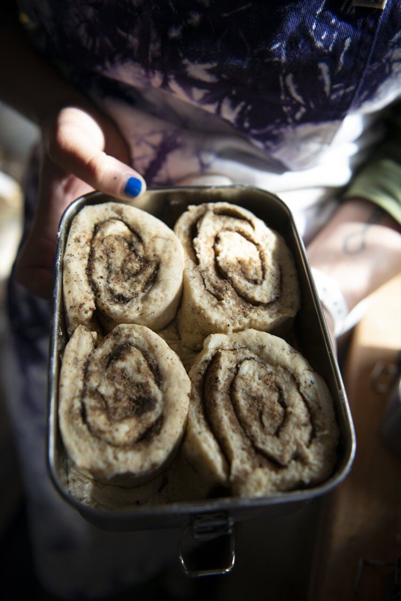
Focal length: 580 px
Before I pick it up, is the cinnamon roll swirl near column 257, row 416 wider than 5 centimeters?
Yes.
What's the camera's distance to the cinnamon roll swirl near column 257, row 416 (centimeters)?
Maybe 24.4 centimeters.
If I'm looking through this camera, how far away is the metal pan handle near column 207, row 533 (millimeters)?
It's roughly 224 millimeters from the lens.
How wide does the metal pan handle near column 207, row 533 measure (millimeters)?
Something like 21 millimeters.
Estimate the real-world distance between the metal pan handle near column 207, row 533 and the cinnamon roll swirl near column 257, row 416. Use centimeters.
5.1 centimeters
